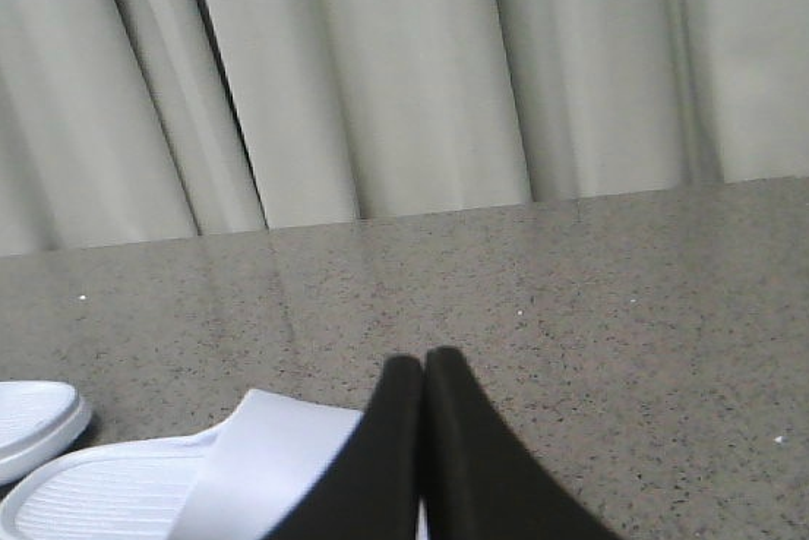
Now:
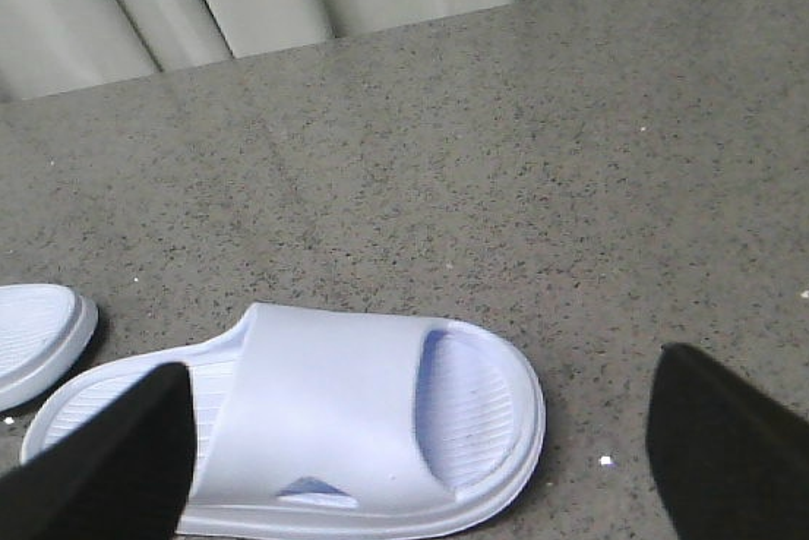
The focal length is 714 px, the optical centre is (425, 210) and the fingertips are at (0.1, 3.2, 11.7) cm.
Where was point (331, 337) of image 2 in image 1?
[318, 426]
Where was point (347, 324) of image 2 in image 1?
[335, 416]
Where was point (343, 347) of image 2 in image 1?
[328, 430]
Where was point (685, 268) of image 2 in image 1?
[665, 412]
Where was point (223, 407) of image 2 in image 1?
[195, 482]
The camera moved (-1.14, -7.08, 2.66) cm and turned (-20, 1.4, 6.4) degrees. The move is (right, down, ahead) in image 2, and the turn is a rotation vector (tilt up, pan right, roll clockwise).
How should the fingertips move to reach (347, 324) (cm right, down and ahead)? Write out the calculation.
Match in image 1: (335, 416)
Lens distortion: small
Without the rotation = (335, 416) rotated by (20, -1.4, -6.4) degrees = (330, 171)
Parallax in y = 171 - 324 = -153 px
Pixels from centre = 171 - 210 = -39 px
Depth = (focal length × move down - pixels from centre × move ahead) / parallax = (714 × (-7.08) - (-39) × 2.66) / (-153) = (-5055.12 - (-103.74)) / (-153) = -4951.38 / (-153) = 32.4 cm
Right of the camera = (x - centre x) × depth / focal length = (347 - 425) × 32.4 / 714 = -3.5 cm
Down from the camera = (y - centre y) × depth / focal length = (324 - 210) × 32.4 / 714 = 5.2 cm
From the fingertips = (right, down, depth) - fingertips = (-3.5, 5.2, 32.4) - (0.1, 3.2, 11.7) = (-3.6, 2.0, 20.7) cm
Between the fingers? no
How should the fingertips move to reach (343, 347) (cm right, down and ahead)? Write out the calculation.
Match in image 1: (328, 430)
Lens distortion: small
Without the rotation = (328, 430) rotated by (20, -1.4, -6.4) degrees = (325, 185)
Parallax in y = 185 - 347 = -162 px
Pixels from centre = 185 - 210 = -25 px
Depth = (focal length × move down - pixels from centre × move ahead) / parallax = (714 × (-7.08) - (-25) × 2.66) / (-162) = (-5055.12 - (-66.5)) / (-162) = -4988.62 / (-162) = 30.8 cm
Right of the camera = (x - centre x) × depth / focal length = (343 - 425) × 30.8 / 714 = -3.5 cm
Down from the camera = (y - centre y) × depth / focal length = (347 - 210) × 30.8 / 714 = 5.9 cm
From the fingertips = (right, down, depth) - fingertips = (-3.5, 5.9, 30.8) - (0.1, 3.2, 11.7) = (-3.6, 2.7, 19.1) cm
Between the fingers? no
